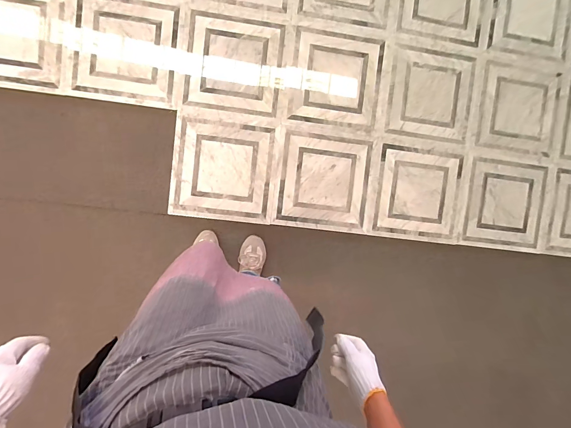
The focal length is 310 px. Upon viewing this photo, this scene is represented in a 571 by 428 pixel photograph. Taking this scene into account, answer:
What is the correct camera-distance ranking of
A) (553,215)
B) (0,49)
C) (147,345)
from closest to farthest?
(147,345), (0,49), (553,215)

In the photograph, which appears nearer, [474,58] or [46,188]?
[46,188]

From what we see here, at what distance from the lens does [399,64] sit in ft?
4.117

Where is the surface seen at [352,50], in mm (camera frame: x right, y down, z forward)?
(265, -644, 1234)

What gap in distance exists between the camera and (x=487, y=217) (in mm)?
1274

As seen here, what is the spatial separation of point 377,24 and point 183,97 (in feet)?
2.679

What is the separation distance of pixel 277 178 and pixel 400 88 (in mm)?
607

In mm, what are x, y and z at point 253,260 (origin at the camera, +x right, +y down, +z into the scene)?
(-120, 176, 1181)

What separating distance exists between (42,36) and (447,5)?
1.568m

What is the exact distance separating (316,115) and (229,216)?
20.35 inches

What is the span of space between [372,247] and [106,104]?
3.850 ft

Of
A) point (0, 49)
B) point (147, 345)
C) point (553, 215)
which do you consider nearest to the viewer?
point (147, 345)

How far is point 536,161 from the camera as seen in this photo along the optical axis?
1.257 m

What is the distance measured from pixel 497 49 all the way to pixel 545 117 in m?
0.344

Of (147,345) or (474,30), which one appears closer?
(147,345)

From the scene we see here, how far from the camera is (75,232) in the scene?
119.2 centimetres

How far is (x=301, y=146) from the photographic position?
4.033 ft

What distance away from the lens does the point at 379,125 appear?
4.136 ft

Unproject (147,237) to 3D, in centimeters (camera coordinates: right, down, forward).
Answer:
(-54.5, 9.4, 124.3)

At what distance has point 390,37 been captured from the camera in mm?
1251

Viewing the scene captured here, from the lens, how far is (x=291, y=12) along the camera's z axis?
121.8 centimetres

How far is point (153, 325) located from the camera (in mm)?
493

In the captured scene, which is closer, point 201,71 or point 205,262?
point 205,262
